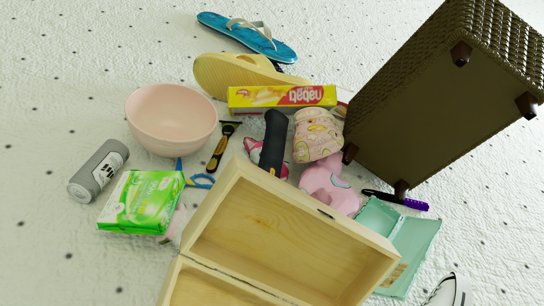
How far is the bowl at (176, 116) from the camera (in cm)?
66.9
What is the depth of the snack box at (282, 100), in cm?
74.7
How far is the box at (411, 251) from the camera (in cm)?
62.1
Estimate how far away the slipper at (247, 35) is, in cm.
97.1
